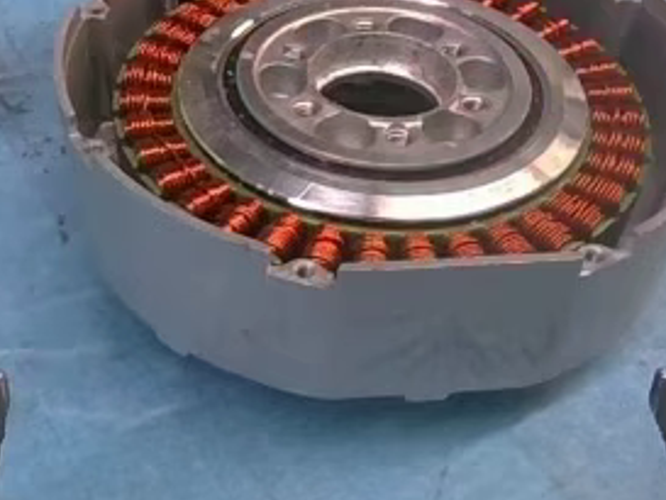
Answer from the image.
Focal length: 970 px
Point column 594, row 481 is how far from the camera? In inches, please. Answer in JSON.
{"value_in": 5.2}
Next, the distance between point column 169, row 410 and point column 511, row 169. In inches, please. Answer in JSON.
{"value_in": 2.3}
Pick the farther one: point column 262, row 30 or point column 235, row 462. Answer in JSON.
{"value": "point column 262, row 30"}
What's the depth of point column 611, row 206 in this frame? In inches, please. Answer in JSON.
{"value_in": 5.2}
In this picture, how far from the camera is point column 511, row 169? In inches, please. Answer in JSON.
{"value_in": 5.3}
